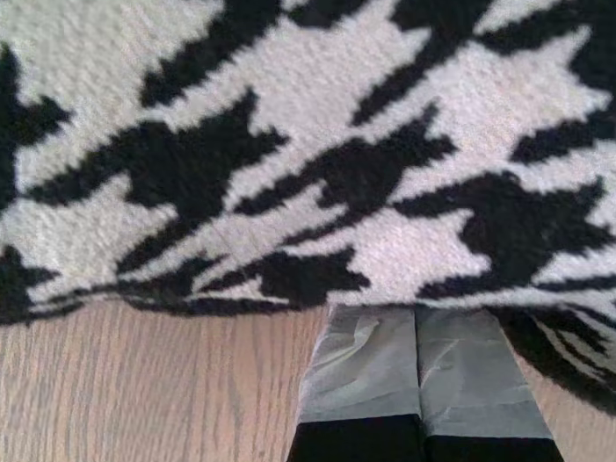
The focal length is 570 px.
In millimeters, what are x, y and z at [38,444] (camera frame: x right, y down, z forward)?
(-125, 100, 273)

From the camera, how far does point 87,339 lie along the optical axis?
0.901ft

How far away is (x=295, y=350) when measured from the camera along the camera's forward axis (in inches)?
11.23

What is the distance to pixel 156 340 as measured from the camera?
28.0cm

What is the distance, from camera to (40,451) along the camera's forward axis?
0.895ft

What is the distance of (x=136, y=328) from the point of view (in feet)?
0.912

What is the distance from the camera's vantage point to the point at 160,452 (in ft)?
0.923

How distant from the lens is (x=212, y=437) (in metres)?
0.285

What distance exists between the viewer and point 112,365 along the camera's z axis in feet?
0.912

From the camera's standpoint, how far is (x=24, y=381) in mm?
270

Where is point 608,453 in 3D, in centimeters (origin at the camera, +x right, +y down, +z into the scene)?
(17.2, 12.7, 31.2)
